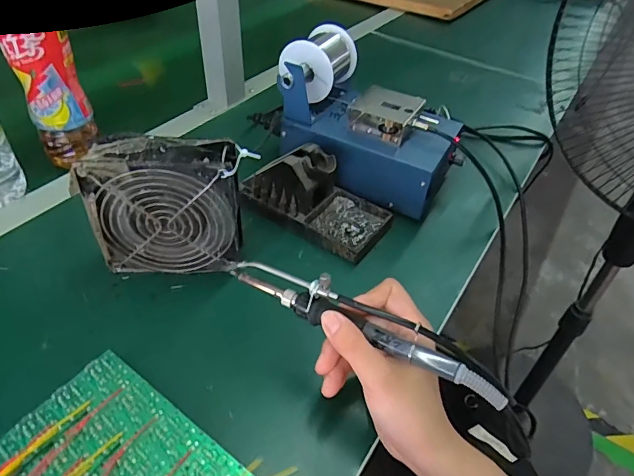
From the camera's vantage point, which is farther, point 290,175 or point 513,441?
point 513,441

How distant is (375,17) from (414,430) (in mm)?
942

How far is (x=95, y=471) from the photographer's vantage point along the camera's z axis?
11.21 inches

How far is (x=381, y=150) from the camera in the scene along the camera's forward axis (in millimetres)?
480

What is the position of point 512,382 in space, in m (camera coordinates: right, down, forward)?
(0.498, 0.368, 1.151)

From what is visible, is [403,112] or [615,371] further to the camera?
[615,371]

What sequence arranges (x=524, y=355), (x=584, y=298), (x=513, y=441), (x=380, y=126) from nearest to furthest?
(x=380, y=126) < (x=584, y=298) < (x=513, y=441) < (x=524, y=355)

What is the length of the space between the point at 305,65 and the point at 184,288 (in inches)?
10.52

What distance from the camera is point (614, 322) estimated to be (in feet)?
4.399

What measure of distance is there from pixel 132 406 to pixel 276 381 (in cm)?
10.7

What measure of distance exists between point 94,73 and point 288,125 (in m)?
0.689

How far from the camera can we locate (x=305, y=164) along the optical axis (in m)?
0.445

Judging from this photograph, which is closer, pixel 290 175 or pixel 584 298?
pixel 290 175

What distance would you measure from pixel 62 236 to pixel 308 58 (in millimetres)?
308

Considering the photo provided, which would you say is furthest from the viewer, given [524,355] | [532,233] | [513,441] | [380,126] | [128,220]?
[532,233]

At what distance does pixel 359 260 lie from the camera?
0.442 metres

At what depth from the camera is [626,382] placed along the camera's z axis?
1.228 m

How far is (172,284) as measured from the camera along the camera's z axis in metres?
0.415

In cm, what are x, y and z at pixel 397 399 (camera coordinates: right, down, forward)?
(5.1, 10.2, 28.6)

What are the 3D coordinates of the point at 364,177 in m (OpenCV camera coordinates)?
(0.052, -0.067, 0.495)

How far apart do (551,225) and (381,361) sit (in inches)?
56.52

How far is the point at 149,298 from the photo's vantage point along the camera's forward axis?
40.5 cm

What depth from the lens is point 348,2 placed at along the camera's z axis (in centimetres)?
116.8
